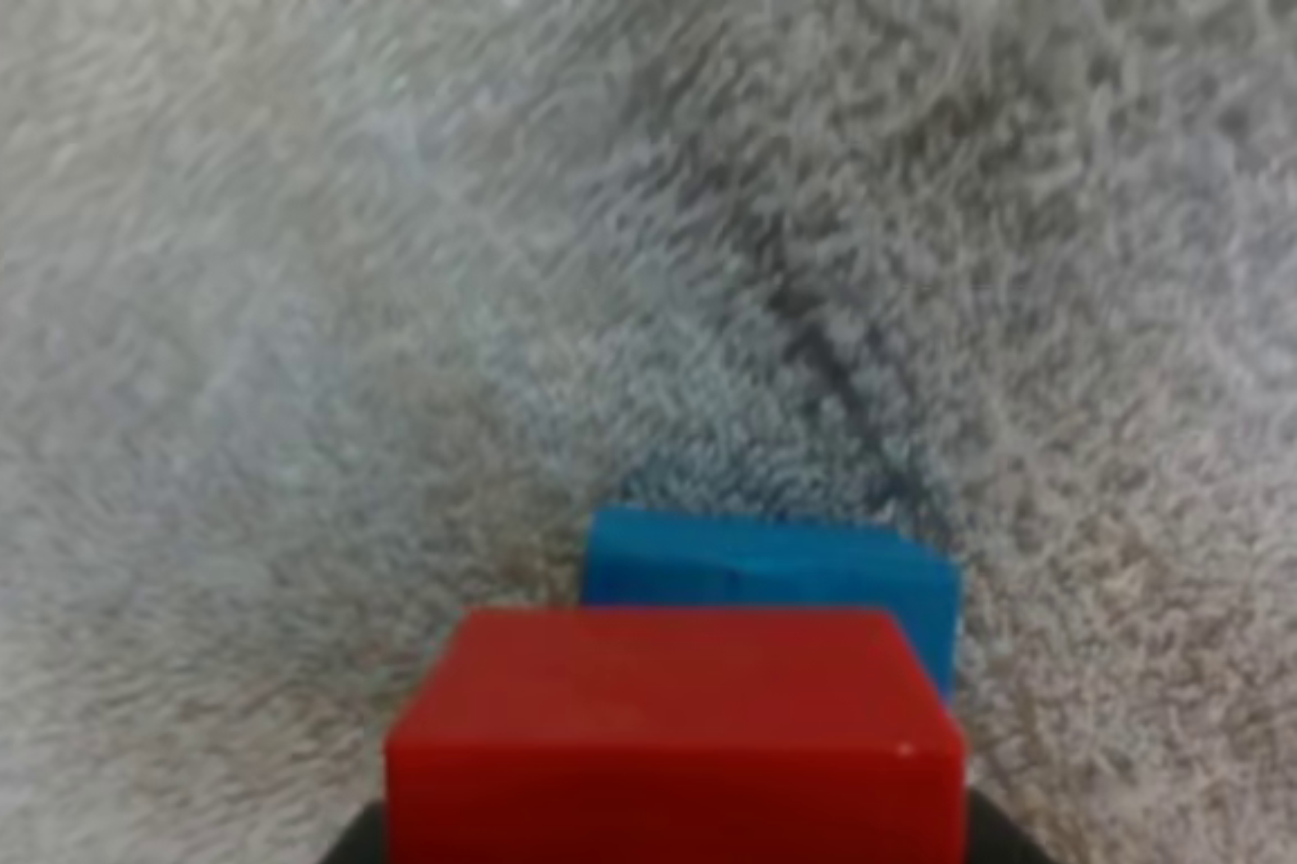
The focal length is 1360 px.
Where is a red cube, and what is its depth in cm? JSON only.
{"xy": [676, 824], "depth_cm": 9.9}
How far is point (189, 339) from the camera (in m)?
0.18
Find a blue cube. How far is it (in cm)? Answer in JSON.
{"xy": [651, 559], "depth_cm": 14.8}
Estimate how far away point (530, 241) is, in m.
0.18
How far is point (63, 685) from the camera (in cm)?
19.2
